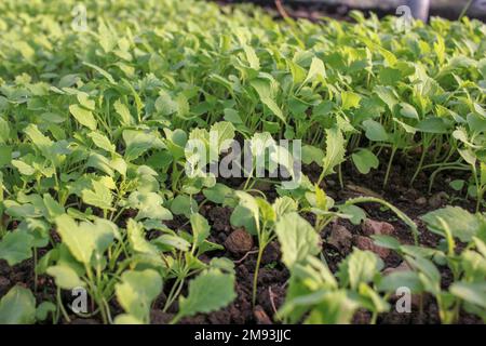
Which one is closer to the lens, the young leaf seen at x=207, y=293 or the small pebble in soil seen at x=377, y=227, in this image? the young leaf
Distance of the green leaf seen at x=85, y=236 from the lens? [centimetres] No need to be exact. 44 cm
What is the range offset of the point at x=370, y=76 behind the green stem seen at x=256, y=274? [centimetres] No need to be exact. 19 cm
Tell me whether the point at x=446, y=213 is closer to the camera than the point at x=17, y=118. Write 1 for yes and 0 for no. 1
